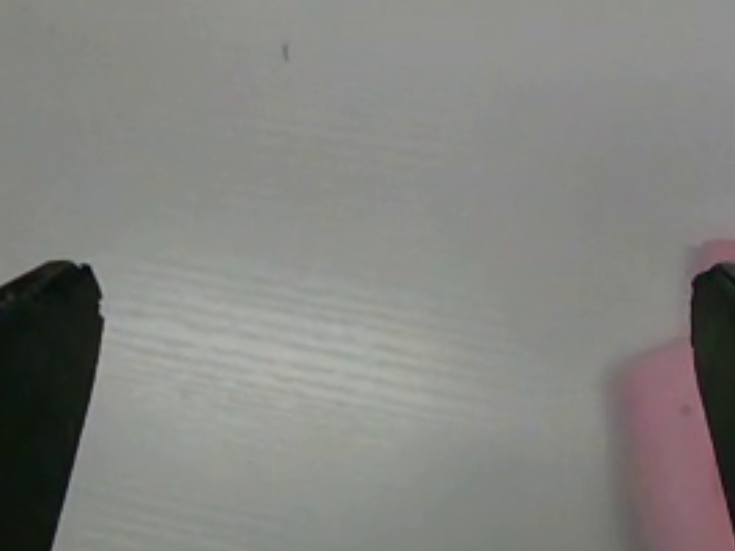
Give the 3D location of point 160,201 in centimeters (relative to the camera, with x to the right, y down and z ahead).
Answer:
(-6.8, -2.5, 36.2)

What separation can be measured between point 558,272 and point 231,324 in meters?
0.107

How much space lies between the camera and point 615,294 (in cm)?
34.8

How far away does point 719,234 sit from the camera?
1.145 feet

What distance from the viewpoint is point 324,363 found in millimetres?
350

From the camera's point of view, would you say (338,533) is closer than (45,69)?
Yes

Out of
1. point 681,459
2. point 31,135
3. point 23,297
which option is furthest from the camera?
point 31,135

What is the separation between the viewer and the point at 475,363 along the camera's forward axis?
348 millimetres

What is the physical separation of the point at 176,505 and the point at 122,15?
0.166 meters

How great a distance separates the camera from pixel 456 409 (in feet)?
1.133

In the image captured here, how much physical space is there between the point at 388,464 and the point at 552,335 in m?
0.066

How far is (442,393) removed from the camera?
1.138 ft

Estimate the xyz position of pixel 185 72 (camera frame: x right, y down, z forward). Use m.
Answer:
(-0.062, -0.070, 0.369)

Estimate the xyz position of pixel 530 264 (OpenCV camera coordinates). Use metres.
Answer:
(0.054, -0.004, 0.351)

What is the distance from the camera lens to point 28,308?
13.0 cm

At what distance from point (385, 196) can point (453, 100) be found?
41 millimetres

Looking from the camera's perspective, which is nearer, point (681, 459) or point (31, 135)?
point (681, 459)

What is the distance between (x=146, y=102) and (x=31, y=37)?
4.8 centimetres

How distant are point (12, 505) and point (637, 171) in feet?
0.885

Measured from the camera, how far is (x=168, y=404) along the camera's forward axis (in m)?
0.351

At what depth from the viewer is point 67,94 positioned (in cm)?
36.9

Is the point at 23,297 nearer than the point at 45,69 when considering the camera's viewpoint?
Yes

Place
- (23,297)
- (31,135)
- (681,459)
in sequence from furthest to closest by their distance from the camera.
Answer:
(31,135) > (681,459) > (23,297)
